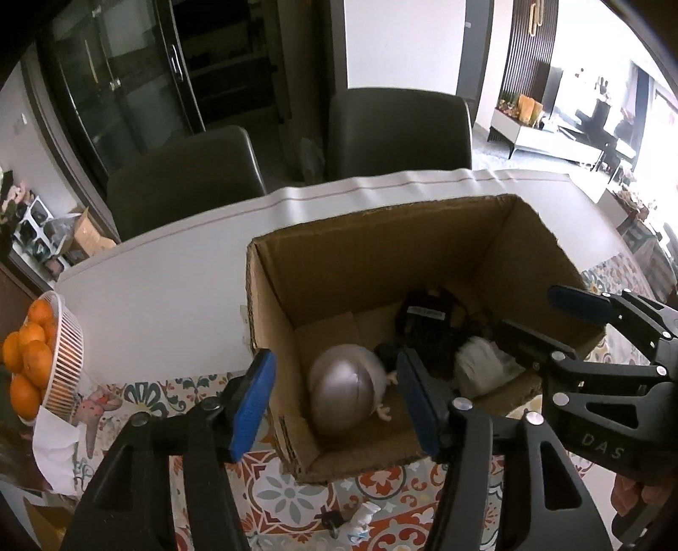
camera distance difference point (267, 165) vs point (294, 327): 143.7 centimetres.
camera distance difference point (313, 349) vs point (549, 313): 9.7 centimetres.
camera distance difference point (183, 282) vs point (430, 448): 27.6 centimetres.
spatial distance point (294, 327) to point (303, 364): 4.1 centimetres.
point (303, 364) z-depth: 26.0 centimetres.
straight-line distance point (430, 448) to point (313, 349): 21.1 centimetres.
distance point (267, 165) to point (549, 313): 192.8 centimetres.
